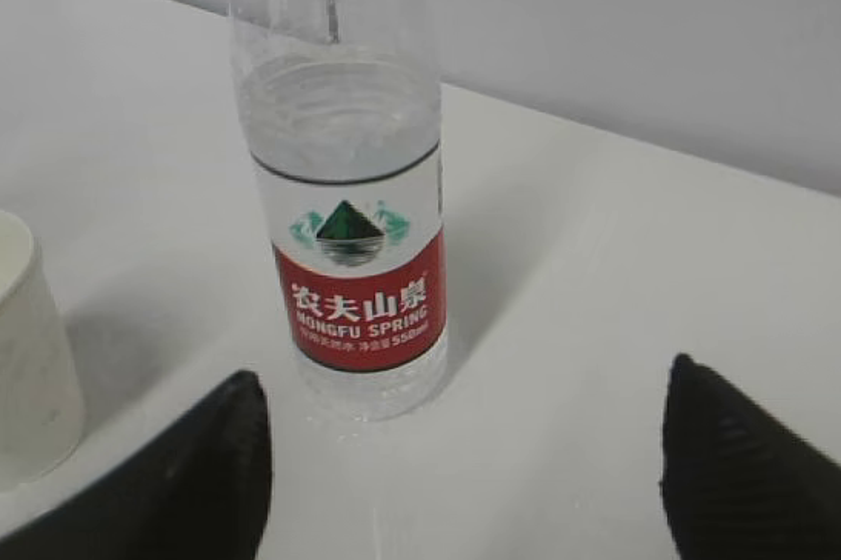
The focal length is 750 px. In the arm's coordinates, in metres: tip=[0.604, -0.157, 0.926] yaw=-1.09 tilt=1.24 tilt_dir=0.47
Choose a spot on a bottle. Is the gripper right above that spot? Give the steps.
Bottle: at (359, 256)
Going straight down, the gripper lands: below the image
Offset right in the image ≈ -0.031 m
Offset up in the image ≈ 0.111 m
Image right, in the arm's axes = (cos(yaw), sin(yaw)) = (cos(-1.09), sin(-1.09)) = (0.462, -0.887)
Image up, in the arm's axes = (-sin(yaw), cos(yaw)) = (0.887, 0.462)
Move = offset right · image right + offset up · image up = -0.031 · (0.462, -0.887) + 0.111 · (0.887, 0.462) = (0.084, 0.079) m
Target = tip + move = (0.604, -0.157) + (0.084, 0.079) = (0.688, -0.078) m
Length of the move = √(0.084² + 0.079²) = 0.115 m
Lined up (within 0.02 m)? 0.115 ≥ 0.02, so no
